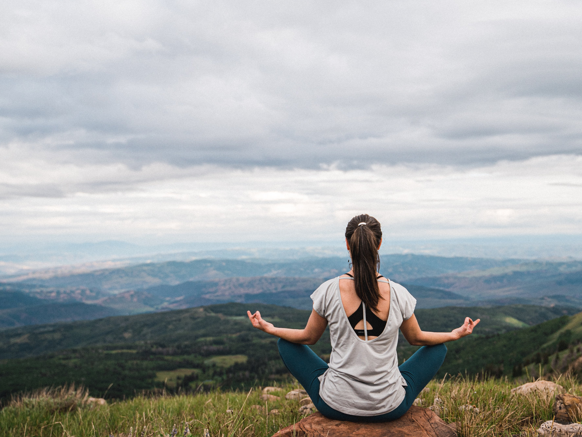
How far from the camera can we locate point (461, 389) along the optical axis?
826 cm

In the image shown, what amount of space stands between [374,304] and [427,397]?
12.4ft

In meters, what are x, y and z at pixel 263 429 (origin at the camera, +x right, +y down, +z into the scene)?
(-0.35, 3.29, 7.18)

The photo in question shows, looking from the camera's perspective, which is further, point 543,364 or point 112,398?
point 543,364

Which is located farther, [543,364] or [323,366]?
[543,364]

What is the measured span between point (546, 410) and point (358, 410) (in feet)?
11.2

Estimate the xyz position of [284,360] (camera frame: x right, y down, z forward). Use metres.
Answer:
(-0.04, 2.07, 6.60)

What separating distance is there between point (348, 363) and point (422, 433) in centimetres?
129

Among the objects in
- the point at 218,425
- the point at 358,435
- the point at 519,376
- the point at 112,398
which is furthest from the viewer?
the point at 519,376

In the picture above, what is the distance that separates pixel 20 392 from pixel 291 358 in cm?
862

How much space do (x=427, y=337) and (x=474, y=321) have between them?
0.72 m

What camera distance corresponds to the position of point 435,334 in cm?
657

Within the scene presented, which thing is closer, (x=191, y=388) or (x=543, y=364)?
(x=191, y=388)

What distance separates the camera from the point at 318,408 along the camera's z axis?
20.3 feet

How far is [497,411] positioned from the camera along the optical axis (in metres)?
6.51

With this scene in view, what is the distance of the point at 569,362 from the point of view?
53.6 meters

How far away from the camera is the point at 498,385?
9.04m

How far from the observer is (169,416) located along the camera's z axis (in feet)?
25.7

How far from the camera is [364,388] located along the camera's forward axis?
569cm

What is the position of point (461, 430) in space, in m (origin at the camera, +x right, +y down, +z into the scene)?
(2.40, 2.98, 5.99)

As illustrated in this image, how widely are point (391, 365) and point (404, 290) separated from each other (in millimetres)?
998

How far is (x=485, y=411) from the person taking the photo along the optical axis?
645cm

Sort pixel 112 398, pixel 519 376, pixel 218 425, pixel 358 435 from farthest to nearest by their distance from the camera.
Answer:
pixel 519 376
pixel 112 398
pixel 218 425
pixel 358 435
